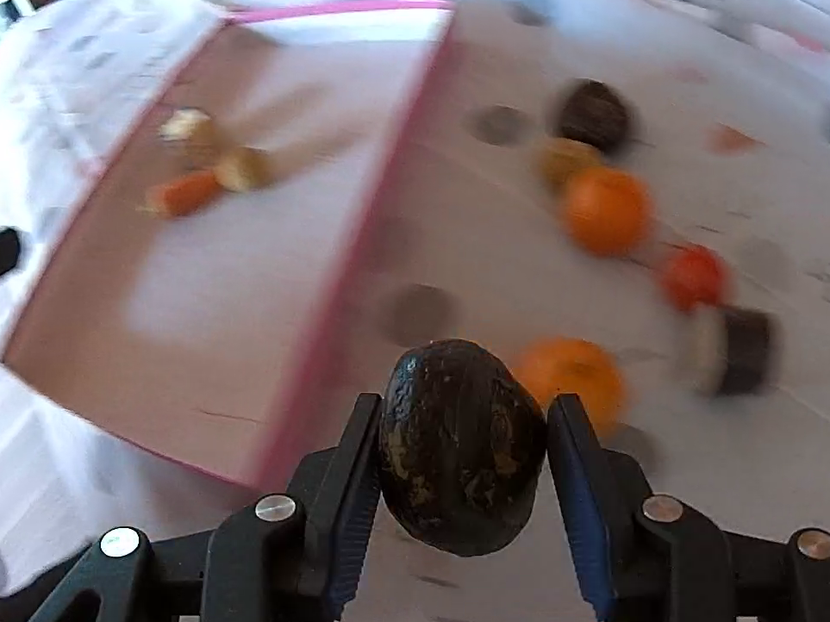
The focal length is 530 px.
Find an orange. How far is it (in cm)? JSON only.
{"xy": [574, 368], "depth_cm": 17.4}
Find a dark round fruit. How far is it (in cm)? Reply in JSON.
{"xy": [462, 445], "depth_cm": 9.8}
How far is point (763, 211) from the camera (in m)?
0.24
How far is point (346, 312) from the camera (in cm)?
22.7
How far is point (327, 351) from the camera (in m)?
0.21
